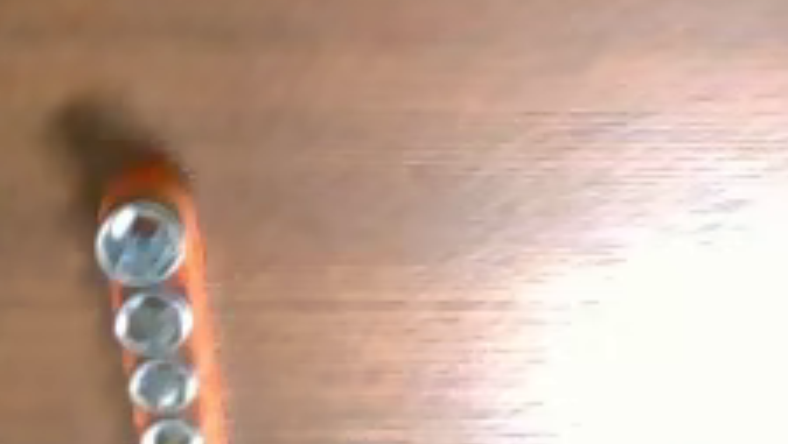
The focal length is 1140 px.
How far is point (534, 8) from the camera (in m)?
0.218
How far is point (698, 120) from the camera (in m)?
0.227
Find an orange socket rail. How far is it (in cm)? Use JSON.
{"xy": [148, 218], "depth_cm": 21.5}
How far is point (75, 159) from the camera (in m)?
0.224
